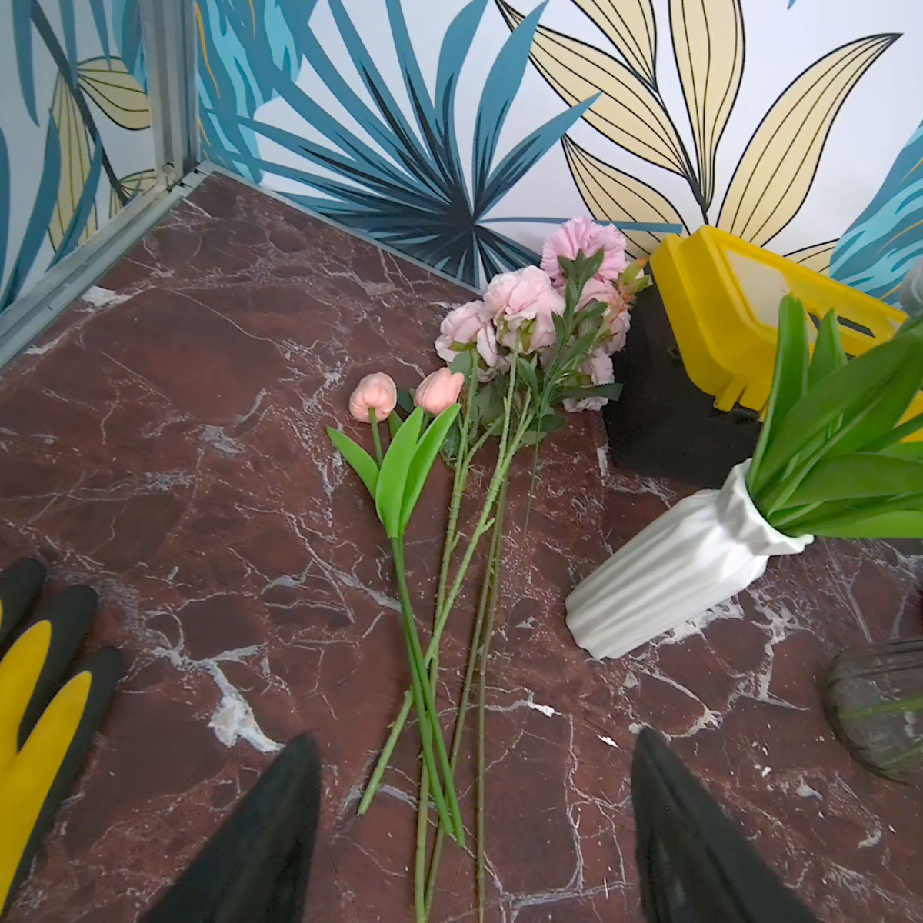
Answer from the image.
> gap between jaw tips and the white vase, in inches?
Roughly 9.4 inches.
